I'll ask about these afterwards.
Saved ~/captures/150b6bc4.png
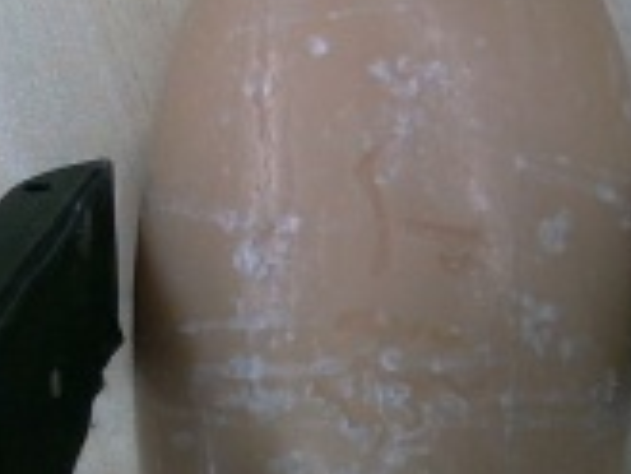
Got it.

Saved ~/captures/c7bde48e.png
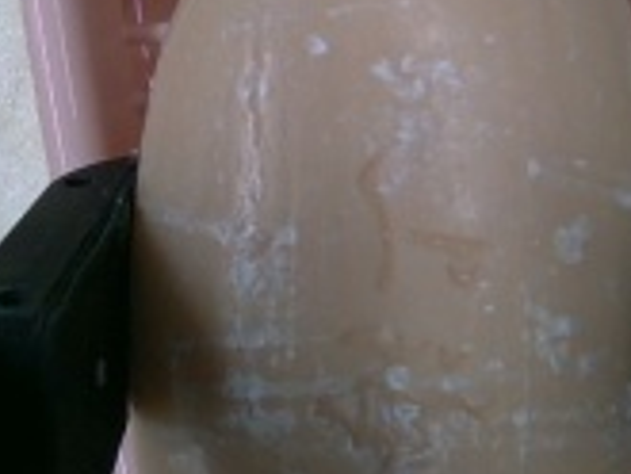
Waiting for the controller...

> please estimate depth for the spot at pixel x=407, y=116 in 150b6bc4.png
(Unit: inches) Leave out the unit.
3.4
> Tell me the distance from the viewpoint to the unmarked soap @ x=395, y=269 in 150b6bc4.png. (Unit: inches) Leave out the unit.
3.4
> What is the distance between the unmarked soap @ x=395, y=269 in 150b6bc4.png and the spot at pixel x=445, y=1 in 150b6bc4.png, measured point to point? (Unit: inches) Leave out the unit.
1.1
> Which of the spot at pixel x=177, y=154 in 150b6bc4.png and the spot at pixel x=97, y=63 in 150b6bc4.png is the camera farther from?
spot at pixel x=97, y=63 in 150b6bc4.png
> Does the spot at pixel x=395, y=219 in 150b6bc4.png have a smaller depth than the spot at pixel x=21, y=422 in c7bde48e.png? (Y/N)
N
